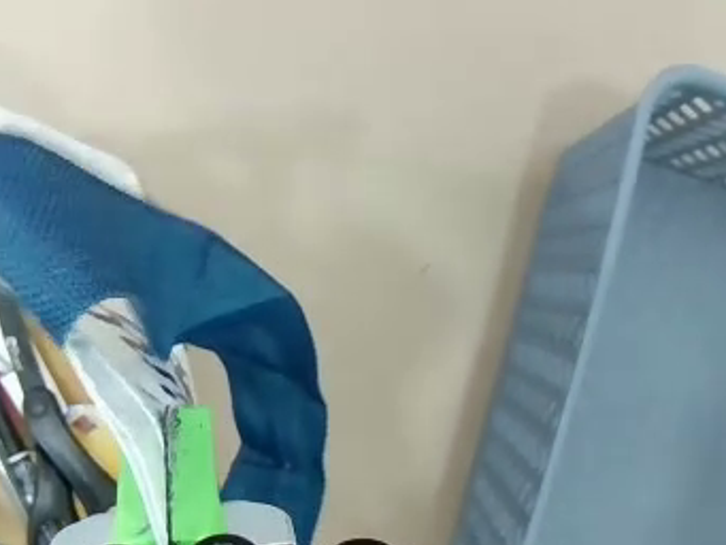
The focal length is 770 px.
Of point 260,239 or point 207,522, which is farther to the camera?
point 260,239

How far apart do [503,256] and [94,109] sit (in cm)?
20.0

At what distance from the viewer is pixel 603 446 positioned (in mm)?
357

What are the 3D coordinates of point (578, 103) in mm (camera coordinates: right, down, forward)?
(99, -79, 345)

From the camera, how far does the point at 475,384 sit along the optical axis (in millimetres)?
349

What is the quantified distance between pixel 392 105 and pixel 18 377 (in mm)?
198

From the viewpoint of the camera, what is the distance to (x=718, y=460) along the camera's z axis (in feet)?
1.17

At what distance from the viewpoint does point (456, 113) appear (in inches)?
13.60

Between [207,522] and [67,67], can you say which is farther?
[67,67]

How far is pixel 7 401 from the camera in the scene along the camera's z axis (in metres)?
0.28

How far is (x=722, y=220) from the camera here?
355 mm

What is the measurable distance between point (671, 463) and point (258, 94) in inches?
10.54

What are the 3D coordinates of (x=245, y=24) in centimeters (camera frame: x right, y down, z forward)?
(-5.4, -11.5, 34.2)

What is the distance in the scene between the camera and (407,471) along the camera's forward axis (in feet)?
1.15

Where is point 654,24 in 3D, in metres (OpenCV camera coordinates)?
(0.141, -0.122, 0.347)

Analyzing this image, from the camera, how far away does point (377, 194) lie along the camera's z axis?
0.35 metres

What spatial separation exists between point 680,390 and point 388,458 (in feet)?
0.49

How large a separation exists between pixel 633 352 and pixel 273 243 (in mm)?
178

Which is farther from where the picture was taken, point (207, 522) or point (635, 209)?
point (635, 209)

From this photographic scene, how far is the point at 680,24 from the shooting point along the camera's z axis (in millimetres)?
348

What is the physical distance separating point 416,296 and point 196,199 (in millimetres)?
109
